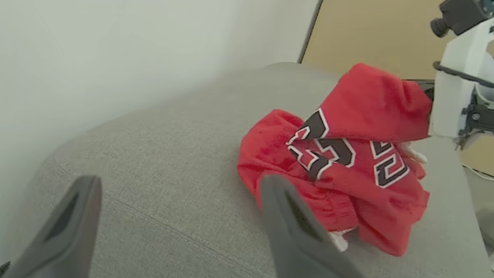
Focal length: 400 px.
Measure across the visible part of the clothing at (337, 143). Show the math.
True span ≈ 16.7 cm
Opposite edges: (265, 116), (422, 176)
Apparent span = sqrt((422 - 265)^2 + (176 - 116)^2) = 168 px
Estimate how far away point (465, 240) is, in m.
0.452
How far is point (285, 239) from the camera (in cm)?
8.6
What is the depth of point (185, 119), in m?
0.577
